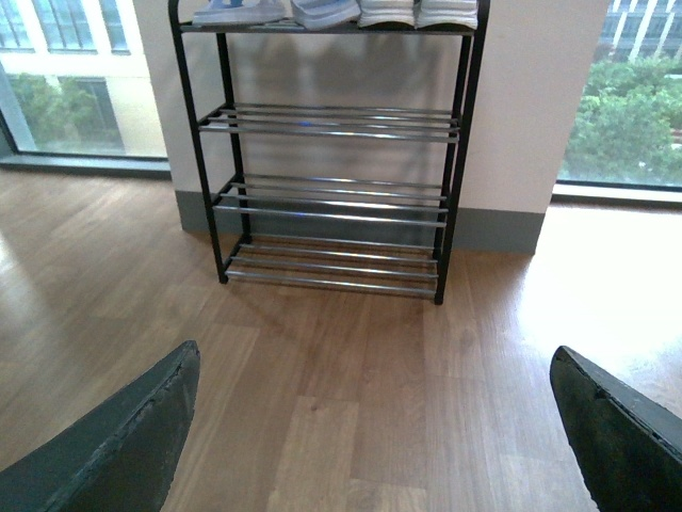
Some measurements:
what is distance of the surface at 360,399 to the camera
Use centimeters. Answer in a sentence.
The distance from the camera to the surface at 360,399 is 72.2 centimeters.
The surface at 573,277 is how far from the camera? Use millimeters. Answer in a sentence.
The z-distance from the camera to the surface at 573,277 is 1012 millimeters.
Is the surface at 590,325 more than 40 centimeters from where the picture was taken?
yes
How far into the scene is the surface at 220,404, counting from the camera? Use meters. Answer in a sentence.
In this image, the depth of the surface at 220,404 is roughly 0.714 meters.
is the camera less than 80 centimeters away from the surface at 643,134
no
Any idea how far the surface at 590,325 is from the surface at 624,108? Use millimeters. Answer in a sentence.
The distance from the surface at 590,325 to the surface at 624,108 is 633 millimeters.
